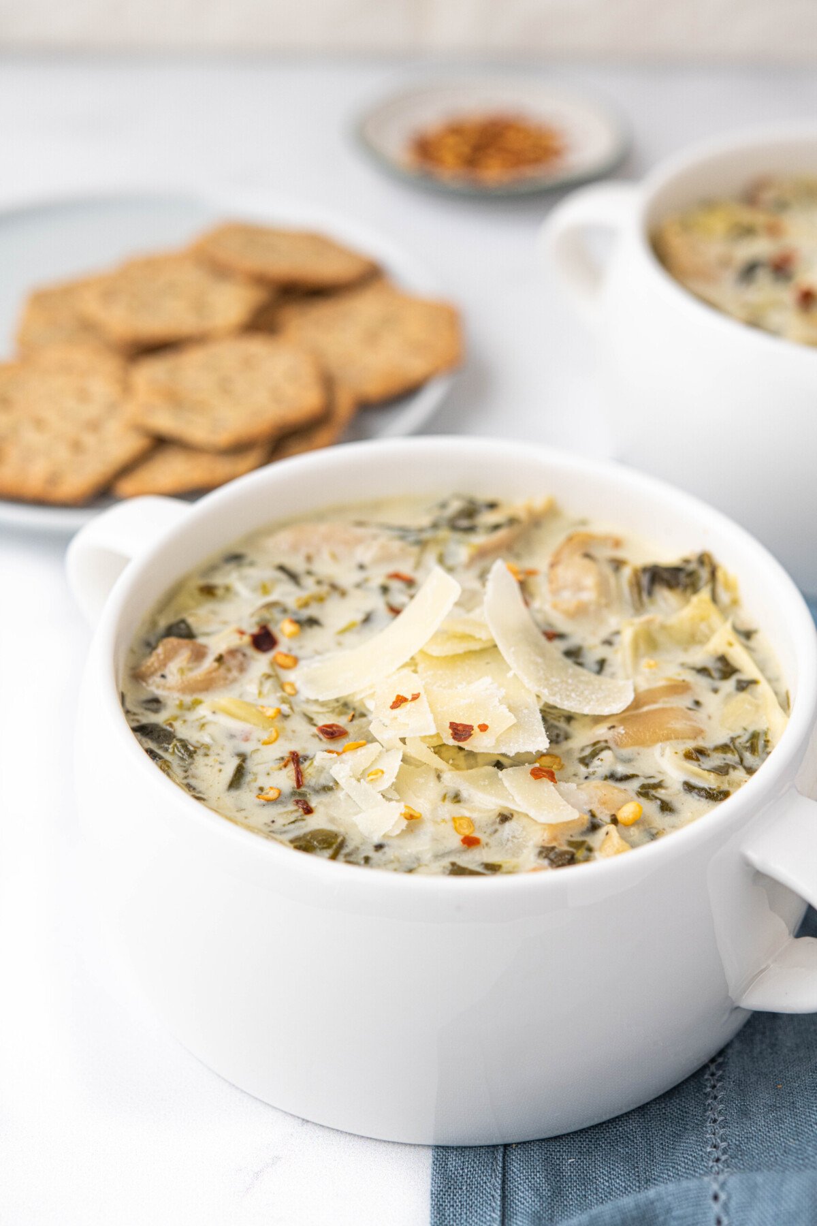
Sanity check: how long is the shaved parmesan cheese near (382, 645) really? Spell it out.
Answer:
three centimetres
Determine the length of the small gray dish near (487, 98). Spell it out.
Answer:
eight centimetres
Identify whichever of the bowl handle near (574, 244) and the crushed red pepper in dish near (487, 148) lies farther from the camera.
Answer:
the crushed red pepper in dish
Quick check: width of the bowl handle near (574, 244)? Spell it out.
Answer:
two centimetres
